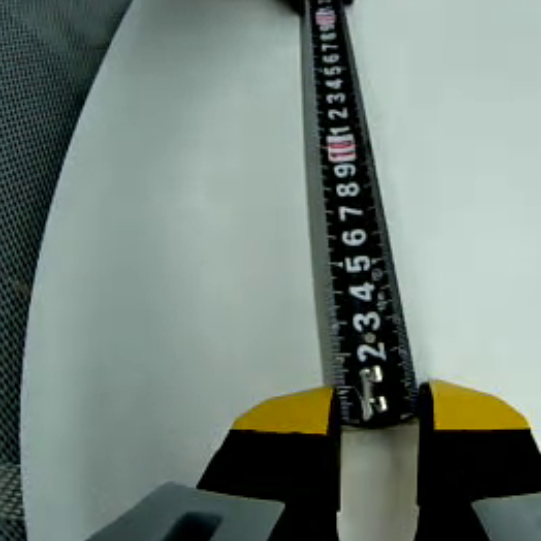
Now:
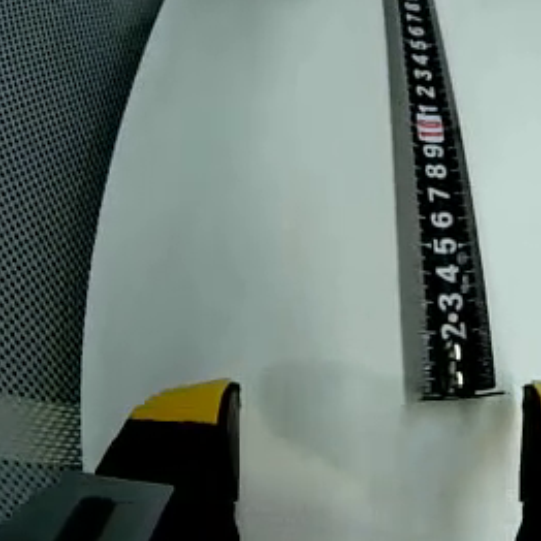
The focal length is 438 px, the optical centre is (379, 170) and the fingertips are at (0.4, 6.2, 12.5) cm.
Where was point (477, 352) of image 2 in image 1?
[398, 373]
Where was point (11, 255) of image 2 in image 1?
out of view
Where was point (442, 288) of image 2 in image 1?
[357, 307]
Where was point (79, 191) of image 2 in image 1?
[25, 251]
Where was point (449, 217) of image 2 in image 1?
[362, 234]
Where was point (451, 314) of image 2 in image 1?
[367, 335]
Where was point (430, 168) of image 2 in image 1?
[342, 187]
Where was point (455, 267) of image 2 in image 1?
[370, 284]
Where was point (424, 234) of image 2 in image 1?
[334, 253]
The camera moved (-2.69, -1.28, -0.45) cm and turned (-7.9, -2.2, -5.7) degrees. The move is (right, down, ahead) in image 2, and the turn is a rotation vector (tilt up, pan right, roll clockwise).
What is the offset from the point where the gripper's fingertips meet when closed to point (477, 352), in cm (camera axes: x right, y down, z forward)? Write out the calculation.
In image 1: (398, 373)
Lens distortion: too large to triangulate
Depth by eye: about 13.1 cm
Right of the camera: about 3.2 cm
Down from the camera: about 5.9 cm
From the fingertips = (right, down, depth) - fingertips = (3.2, 5.9, 13.1) - (0.4, 6.2, 12.5) = (2.8, -0.3, 0.6) cm
Between the fingers? maybe
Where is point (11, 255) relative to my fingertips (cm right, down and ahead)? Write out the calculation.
In image 1: out of view, so can't triangulate
Depth by eye: about 14.7 cm
Right of the camera: about -17.1 cm
Down from the camera: about 3.9 cm
From the fingertips = (right, down, depth) - fingertips = (-17.1, 3.9, 14.7) - (0.4, 6.2, 12.5) = (-17.5, -2.3, 2.2) cm
Between the fingers? no
